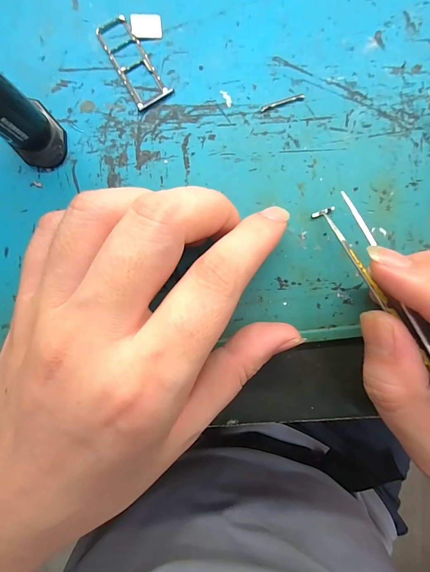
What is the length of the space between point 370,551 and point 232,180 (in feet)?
1.031

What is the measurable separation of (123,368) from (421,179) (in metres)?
0.151

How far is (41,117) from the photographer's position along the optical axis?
0.126 meters

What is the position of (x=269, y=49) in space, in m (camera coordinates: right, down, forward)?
(0.024, -0.105, 0.133)

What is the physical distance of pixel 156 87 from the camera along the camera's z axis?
133mm

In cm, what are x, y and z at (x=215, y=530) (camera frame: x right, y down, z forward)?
(0.0, 18.7, 23.0)

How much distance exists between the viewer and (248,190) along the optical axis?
13.7 cm

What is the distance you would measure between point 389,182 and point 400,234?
0.024 meters

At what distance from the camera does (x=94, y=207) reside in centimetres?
9.2

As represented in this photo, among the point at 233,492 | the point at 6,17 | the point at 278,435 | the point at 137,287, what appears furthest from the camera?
the point at 278,435

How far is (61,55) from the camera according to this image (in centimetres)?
13.0

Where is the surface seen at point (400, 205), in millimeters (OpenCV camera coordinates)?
(85, -37, 139)

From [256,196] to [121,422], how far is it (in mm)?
105

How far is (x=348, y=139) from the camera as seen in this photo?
137 millimetres

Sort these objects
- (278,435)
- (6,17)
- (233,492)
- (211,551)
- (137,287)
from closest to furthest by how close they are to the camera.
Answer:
1. (137,287)
2. (6,17)
3. (211,551)
4. (233,492)
5. (278,435)

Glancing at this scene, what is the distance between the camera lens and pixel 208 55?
133 millimetres

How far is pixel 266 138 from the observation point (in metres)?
0.136

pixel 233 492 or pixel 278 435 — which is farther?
pixel 278 435

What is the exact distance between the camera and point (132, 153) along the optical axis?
0.135 meters

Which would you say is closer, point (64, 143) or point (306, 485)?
point (64, 143)

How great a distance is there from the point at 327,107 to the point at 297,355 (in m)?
0.115

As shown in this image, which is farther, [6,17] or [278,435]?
[278,435]

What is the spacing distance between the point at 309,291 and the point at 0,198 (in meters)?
0.147
